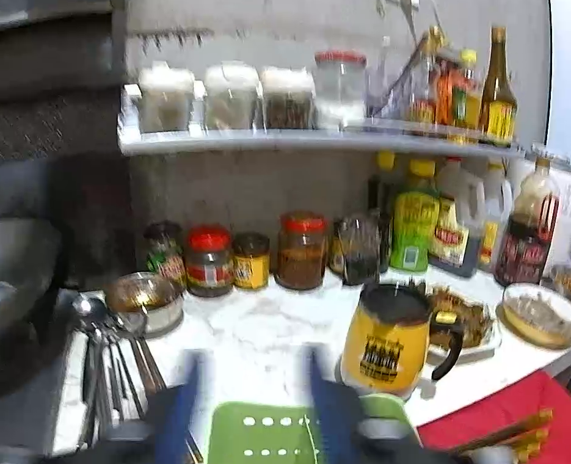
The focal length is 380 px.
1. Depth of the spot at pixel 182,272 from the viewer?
approx. 62.6 cm
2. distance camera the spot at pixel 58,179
approx. 55.2 cm
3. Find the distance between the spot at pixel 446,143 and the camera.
approx. 63.9 cm
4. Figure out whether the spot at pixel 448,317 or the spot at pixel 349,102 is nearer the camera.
the spot at pixel 448,317
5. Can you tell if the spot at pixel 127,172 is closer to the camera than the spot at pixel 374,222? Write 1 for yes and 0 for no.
1
